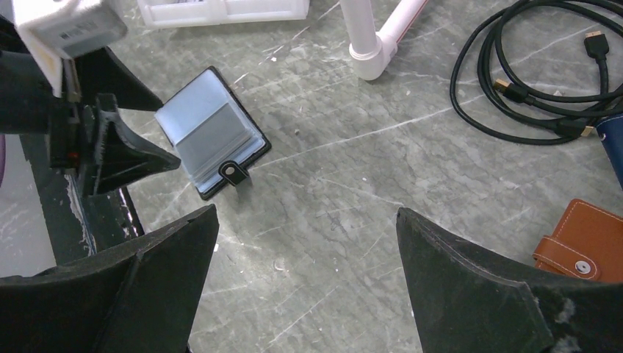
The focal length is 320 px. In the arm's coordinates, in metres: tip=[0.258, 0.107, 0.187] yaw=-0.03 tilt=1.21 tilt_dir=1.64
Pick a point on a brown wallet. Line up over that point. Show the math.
Brown wallet: at (580, 253)
Spot straight below the gripper: (360, 250)
Offset right in the image ≈ 0.175 m
Offset up in the image ≈ -0.010 m
Image right, in the arm's axes = (cos(yaw), sin(yaw)) = (cos(-0.03), sin(-0.03)) = (1.000, -0.030)
Image up, in the arm's axes = (-sin(yaw), cos(yaw)) = (0.030, 1.000)
Move = offset right * image right + offset up * image up = 0.175 * (1.000, -0.030) + (-0.010) * (0.030, 1.000) = (0.175, -0.015) m
Target = tip + move = (0.258, 0.107) + (0.175, -0.015) = (0.433, 0.092) m
Distance to move = sqrt(0.175^2 + (-0.015)^2) = 0.176 m
Lined up to begin with (within 0.02 m)? 0.176 >= 0.02, so no
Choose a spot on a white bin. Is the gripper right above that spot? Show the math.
White bin: at (159, 18)
Spot straight below the gripper: (360, 250)
Offset right in the image ≈ -0.259 m
Offset up in the image ≈ 0.317 m
Image right, in the arm's axes = (cos(yaw), sin(yaw)) = (cos(-0.03), sin(-0.03)) = (1.000, -0.030)
Image up, in the arm's axes = (-sin(yaw), cos(yaw)) = (0.030, 1.000)
Move = offset right * image right + offset up * image up = -0.259 * (1.000, -0.030) + 0.317 * (0.030, 1.000) = (-0.249, 0.325) m
Target = tip + move = (0.258, 0.107) + (-0.249, 0.325) = (0.009, 0.432) m
Distance to move = sqrt((-0.249)^2 + 0.325^2) = 0.409 m
Lined up (within 0.02 m)? 0.409 >= 0.02, so no
